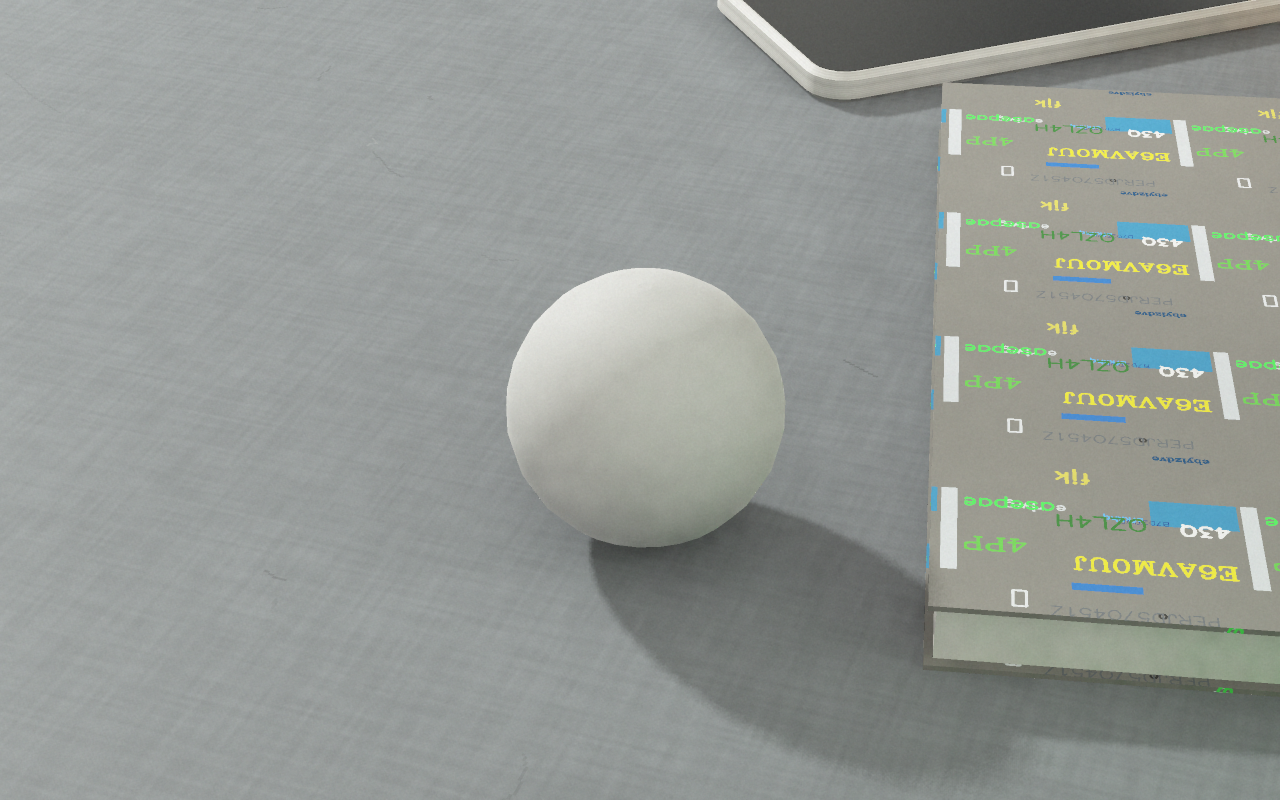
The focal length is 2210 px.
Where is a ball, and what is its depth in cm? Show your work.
Position in the image: (645, 407)
Endpoints: (506, 407), (784, 407)
Apparent size = 784 - 506 = 278 px
Physical size ≈ 4.7 cm
Distance from the camera = focal length · physical size / apparent size = 2210 · 4.7 / 278 = 37.4 cm
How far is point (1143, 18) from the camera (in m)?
0.56
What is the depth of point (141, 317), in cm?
45.8
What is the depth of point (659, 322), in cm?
36.4
